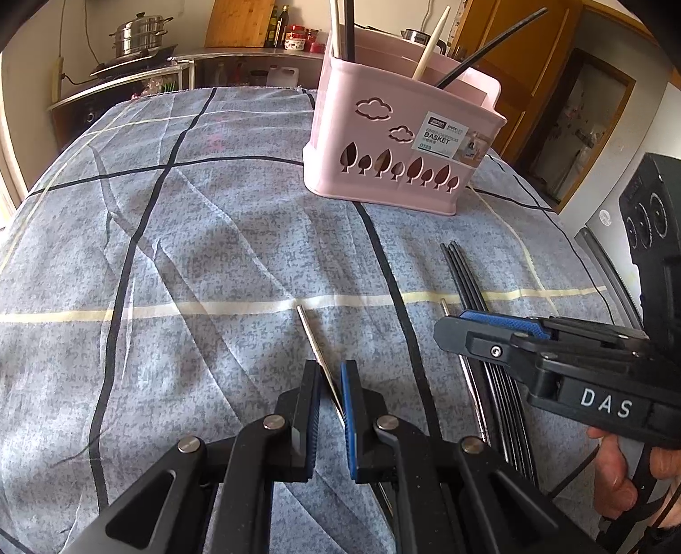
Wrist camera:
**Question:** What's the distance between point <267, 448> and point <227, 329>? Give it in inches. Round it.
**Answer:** 3 inches

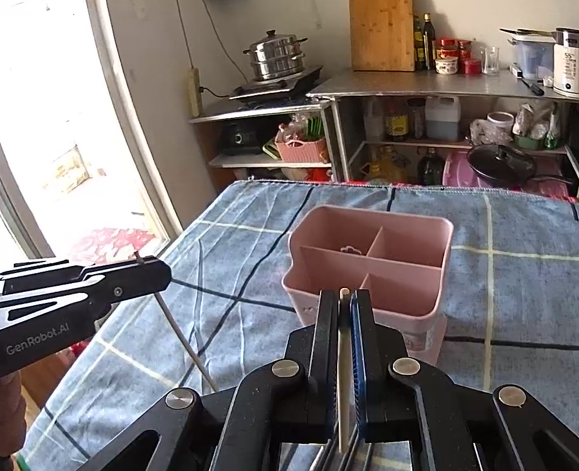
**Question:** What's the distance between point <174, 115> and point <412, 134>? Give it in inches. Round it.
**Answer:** 45 inches

